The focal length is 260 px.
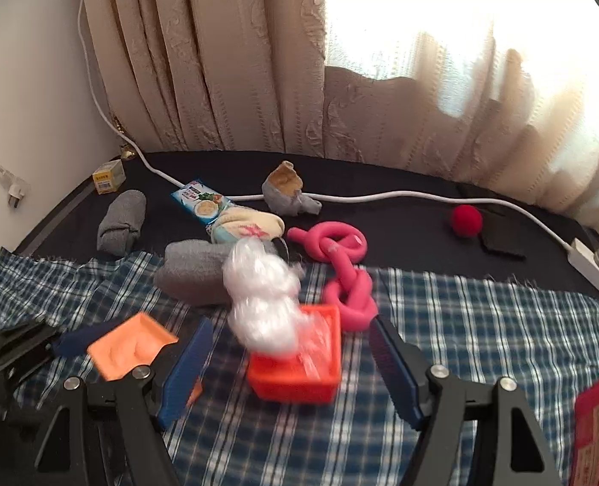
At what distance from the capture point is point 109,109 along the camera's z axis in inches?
16.07

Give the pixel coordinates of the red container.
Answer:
(591, 423)

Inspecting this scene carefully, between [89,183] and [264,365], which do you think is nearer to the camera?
[264,365]

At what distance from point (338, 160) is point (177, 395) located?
0.422 metres

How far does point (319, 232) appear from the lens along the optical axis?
254 mm

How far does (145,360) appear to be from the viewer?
128 mm

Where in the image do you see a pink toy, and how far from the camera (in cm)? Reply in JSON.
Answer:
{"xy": [342, 266], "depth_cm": 22.0}

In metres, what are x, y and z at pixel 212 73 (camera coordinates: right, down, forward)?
(-0.137, -0.275, 0.342)

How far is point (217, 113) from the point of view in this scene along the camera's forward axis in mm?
403

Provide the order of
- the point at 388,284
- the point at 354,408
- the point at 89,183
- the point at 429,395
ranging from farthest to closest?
1. the point at 89,183
2. the point at 388,284
3. the point at 354,408
4. the point at 429,395

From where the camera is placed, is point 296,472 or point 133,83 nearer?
point 296,472

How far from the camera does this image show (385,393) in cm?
16.3

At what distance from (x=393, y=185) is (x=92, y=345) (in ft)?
1.317

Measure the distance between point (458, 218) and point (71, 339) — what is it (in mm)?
388

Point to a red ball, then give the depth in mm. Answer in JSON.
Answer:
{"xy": [466, 221], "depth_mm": 272}

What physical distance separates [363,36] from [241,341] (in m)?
0.384

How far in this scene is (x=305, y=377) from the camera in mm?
129

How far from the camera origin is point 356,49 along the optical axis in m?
0.288

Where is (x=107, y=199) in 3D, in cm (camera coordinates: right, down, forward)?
(-33.8, -8.0, 36.9)

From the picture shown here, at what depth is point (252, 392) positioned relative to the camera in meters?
0.166
